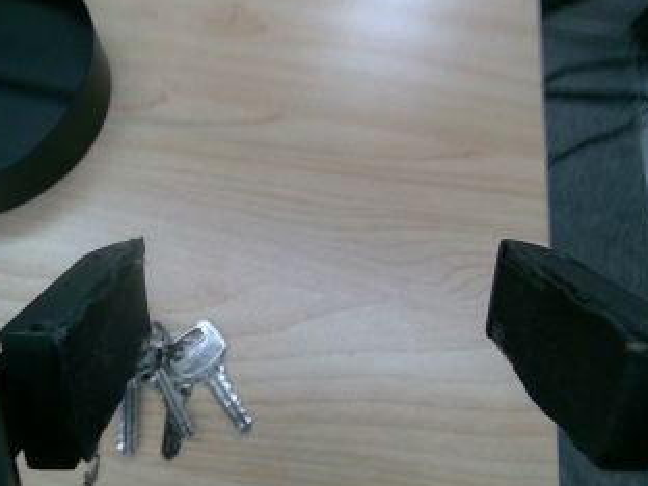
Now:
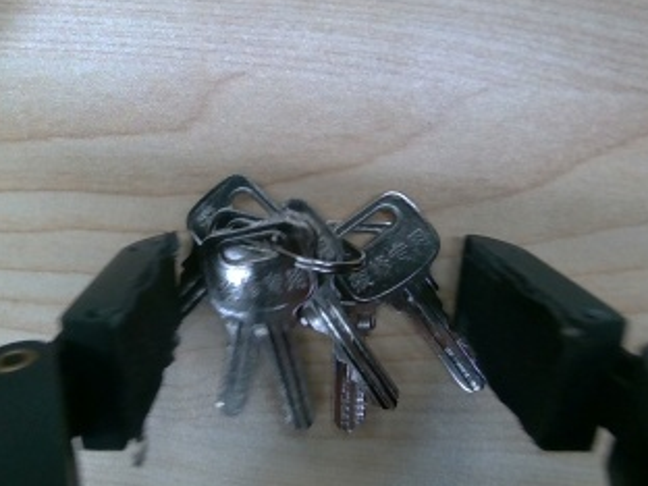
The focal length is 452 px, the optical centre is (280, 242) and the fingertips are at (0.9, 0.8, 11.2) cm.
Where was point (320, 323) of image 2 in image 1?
[162, 389]
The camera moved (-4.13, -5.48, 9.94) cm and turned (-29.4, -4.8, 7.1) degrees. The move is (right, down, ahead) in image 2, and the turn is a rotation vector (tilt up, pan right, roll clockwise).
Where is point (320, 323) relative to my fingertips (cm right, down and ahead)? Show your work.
Same point in image 1: (162, 389)
Lens distortion: small
Without the rotation = (162, 389) rotated by (29.4, 4.8, -7.1) degrees = (210, 162)
Disparity in y = 162 - 323 = -161 px
Pixels from centre = 162 - 242 = -80 px
Depth = (focal length * move down - pixels from centre * move ahead) / disparity = (452 * (-5.48) - (-80) * 9.94) / (-161) = (-2476.96 - (-795.2)) / (-161) = -1681.76 / (-161) = 10.4 cm
Right of the camera = (x - centre x) * depth / focal length = (320 - 280) * 10.4 / 452 = 0.9 cm
Down from the camera = (y - centre y) * depth / focal length = (323 - 242) * 10.4 / 452 = 1.9 cm
From the fingertips = (right, down, depth) - fingertips = (0.9, 1.9, 10.4) - (0.9, 0.8, 11.2) = (0.0, 1.1, -0.8) cm
Would the fingertips close on that exact spot? yes
